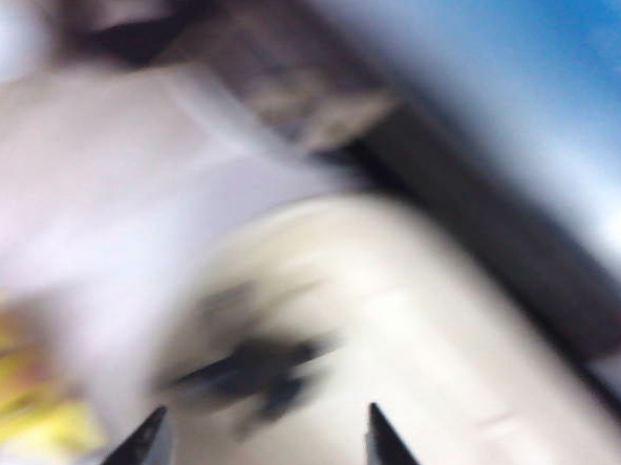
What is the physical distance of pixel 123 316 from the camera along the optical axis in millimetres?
180

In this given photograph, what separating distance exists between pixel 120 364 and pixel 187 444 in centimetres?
4.0

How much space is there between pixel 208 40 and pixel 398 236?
0.10 m

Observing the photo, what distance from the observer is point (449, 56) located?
19.1 centimetres

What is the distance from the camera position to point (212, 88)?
0.18m

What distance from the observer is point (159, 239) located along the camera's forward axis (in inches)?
7.12

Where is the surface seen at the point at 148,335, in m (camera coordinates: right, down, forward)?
(-0.061, 0.039, 0.182)

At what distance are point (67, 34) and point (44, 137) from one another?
1.49 inches

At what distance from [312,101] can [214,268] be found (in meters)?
0.07

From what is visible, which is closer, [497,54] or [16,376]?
[16,376]

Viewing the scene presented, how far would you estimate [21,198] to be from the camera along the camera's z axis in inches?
6.86

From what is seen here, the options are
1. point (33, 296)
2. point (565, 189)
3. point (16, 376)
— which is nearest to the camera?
point (16, 376)

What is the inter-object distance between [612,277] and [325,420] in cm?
13.2

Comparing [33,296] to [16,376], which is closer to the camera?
[16,376]

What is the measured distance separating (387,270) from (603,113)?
0.11m

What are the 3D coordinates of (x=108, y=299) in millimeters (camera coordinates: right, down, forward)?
(-75, 25, 179)

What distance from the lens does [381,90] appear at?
0.617ft

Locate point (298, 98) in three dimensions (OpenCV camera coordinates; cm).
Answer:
(-0.5, -5.2, 18.4)

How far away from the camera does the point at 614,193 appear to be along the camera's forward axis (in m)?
0.20

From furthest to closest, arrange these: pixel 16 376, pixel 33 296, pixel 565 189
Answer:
pixel 565 189
pixel 33 296
pixel 16 376

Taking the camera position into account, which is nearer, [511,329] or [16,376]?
[16,376]

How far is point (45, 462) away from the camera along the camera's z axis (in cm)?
17.9

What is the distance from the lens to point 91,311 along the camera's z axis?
179mm
